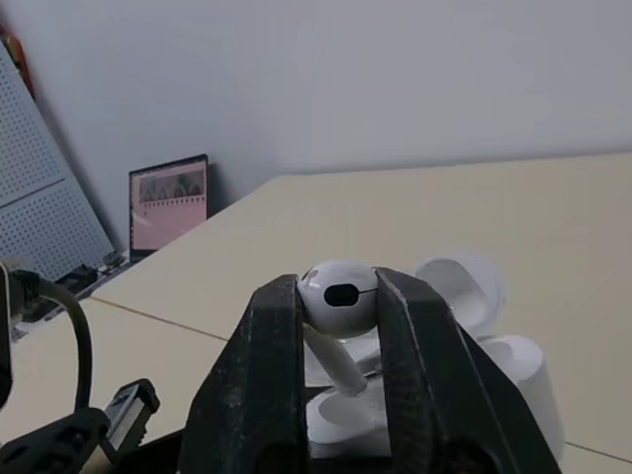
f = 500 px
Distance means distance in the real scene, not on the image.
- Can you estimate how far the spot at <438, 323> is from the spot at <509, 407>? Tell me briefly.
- Approximately 1.5 cm.
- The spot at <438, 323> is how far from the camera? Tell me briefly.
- 7.5 cm or so.
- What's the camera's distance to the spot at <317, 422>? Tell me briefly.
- Estimated at 10.4 cm.
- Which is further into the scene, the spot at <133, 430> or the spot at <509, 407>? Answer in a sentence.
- My answer is the spot at <133, 430>.
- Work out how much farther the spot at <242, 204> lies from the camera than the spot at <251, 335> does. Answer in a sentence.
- The spot at <242, 204> sits 75.9 cm further back.
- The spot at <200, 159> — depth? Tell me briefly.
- 105.4 cm.
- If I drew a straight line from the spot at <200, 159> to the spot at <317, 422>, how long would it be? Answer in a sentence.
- I'd say 100.3 cm.
